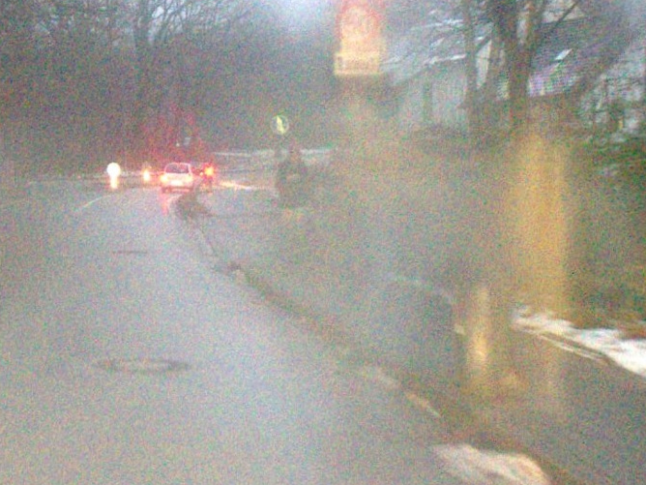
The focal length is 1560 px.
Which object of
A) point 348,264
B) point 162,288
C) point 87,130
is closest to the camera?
point 162,288

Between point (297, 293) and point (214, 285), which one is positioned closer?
point (297, 293)

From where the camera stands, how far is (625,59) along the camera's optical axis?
24280mm

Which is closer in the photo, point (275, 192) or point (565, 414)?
point (565, 414)

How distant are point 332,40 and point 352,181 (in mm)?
29701

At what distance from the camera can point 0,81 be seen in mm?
43925

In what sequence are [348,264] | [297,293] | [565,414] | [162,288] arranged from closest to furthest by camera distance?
[565,414] → [297,293] → [162,288] → [348,264]

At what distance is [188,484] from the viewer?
789 cm

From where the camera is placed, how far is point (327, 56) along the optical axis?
796 inches

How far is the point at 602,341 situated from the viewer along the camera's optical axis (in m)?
12.1

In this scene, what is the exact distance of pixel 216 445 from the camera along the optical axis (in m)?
8.83

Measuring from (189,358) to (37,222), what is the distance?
32399 millimetres

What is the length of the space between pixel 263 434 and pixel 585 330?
4357 mm

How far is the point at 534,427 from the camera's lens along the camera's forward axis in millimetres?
8847

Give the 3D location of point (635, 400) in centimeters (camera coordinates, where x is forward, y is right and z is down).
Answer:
(989, 189, 91)

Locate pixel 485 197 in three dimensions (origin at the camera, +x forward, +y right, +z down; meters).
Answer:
(17.85, 1.81, -0.48)

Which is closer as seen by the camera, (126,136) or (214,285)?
(214,285)

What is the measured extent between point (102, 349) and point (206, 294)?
540 cm

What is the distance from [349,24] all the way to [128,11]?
21482 millimetres

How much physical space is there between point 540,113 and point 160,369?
61.9 feet

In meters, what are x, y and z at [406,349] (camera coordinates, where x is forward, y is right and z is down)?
(12.23, 0.63, 0.78)

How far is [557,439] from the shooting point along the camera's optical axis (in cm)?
848

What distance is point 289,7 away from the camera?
20.1 m
